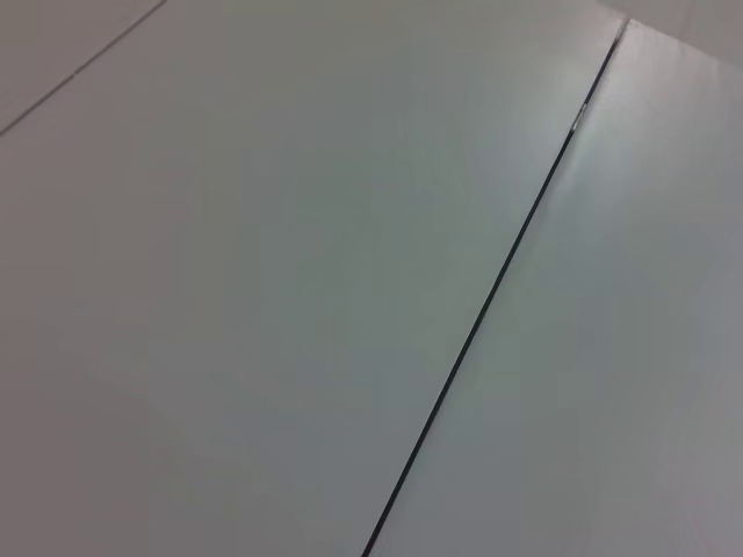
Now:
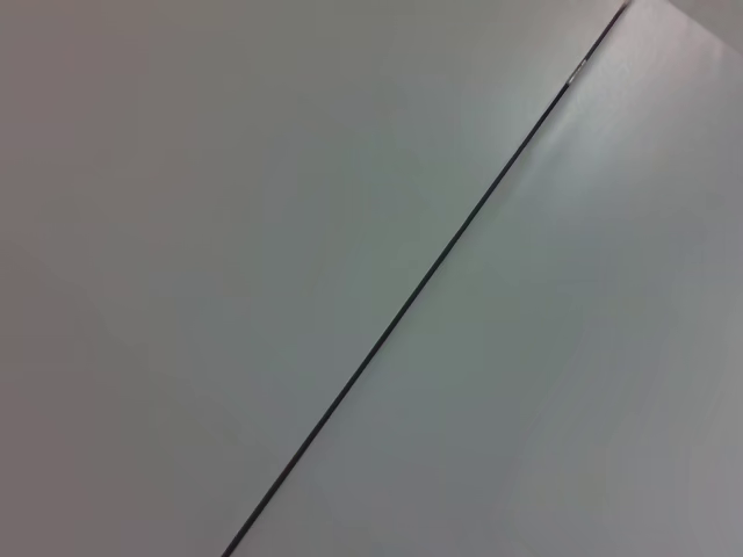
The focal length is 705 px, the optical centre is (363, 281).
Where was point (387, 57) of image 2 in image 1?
[396, 137]
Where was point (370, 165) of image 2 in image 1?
[397, 243]
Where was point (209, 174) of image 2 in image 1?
[249, 280]
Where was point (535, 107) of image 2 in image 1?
[545, 158]
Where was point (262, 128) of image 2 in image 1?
[291, 227]
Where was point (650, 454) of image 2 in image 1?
[716, 485]
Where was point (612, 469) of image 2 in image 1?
[681, 507]
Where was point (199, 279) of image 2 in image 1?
[254, 382]
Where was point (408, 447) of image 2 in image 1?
[476, 516]
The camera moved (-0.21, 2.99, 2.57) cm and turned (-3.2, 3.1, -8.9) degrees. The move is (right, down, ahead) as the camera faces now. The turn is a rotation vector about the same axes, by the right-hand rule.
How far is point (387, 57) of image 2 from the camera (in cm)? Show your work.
Match in image 1: (396, 137)
Lens distortion: small
Corrected for the turn = (396, 137) rotated by (3.2, -3.1, 8.9) degrees = (383, 100)
Disparity in y = 100 - 57 = 43 px
Pixels from centre = 100 - 281 = -181 px
Depth = (focal length * move down - pixels from centre * move ahead) / disparity = (705 * 2.99 - (-181) * 2.57) / 43 = (2107.95 - (-465.17)) / 43 = 2573.12 / 43 = 59.8 cm
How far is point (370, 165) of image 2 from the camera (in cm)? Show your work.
Match in image 1: (397, 243)
Lens distortion: small
Corrected for the turn = (397, 243) rotated by (3.2, -3.1, 8.9) degrees = (368, 206)
Disparity in y = 206 - 165 = 41 px
Pixels from centre = 206 - 281 = -75 px
Depth = (focal length * move down - pixels from centre * move ahead) / disparity = (705 * 2.99 - (-75) * 2.57) / 41 = (2107.95 - (-192.75)) / 41 = 2300.7 / 41 = 56.1 cm
